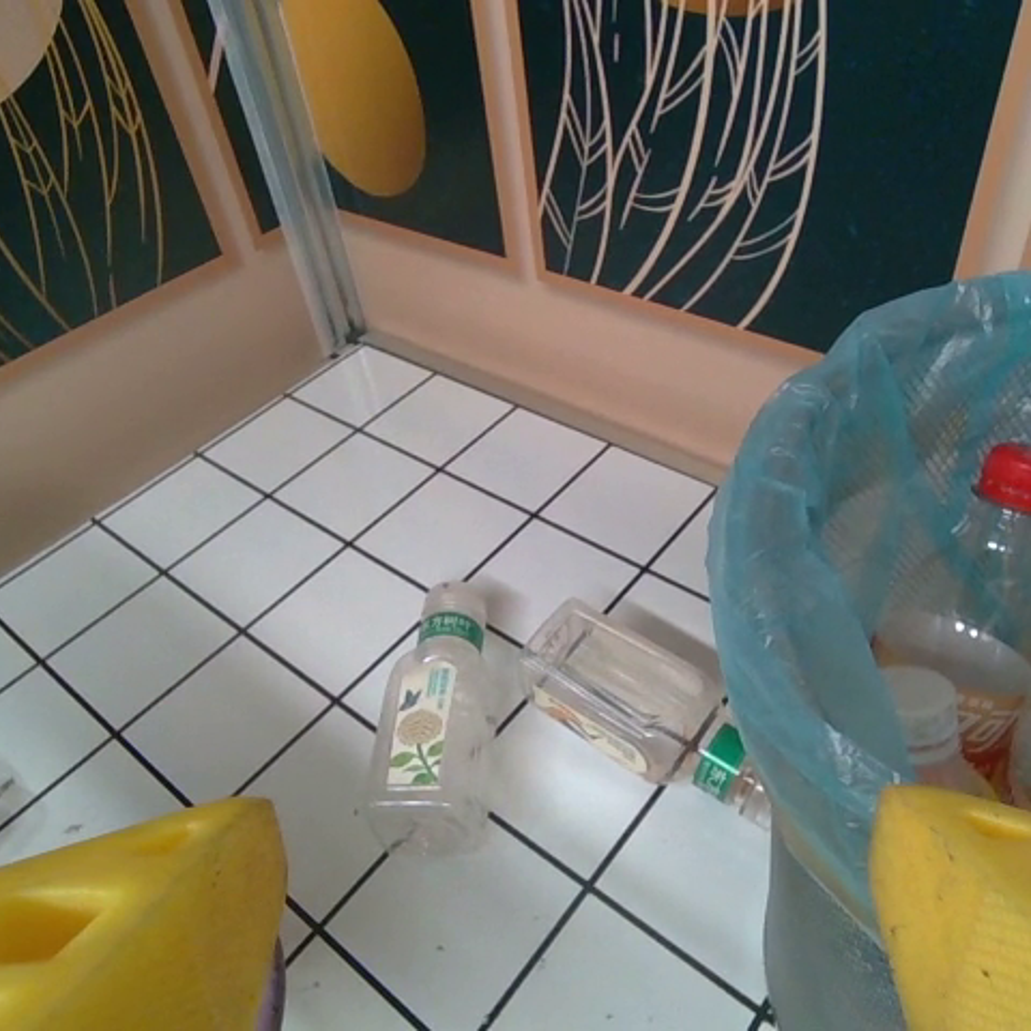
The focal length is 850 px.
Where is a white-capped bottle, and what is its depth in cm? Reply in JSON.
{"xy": [428, 774], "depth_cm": 42.8}
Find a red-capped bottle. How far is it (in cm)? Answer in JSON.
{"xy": [967, 617], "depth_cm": 33.9}
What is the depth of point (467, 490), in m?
0.669
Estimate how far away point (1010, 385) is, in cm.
29.3
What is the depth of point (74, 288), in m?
0.685
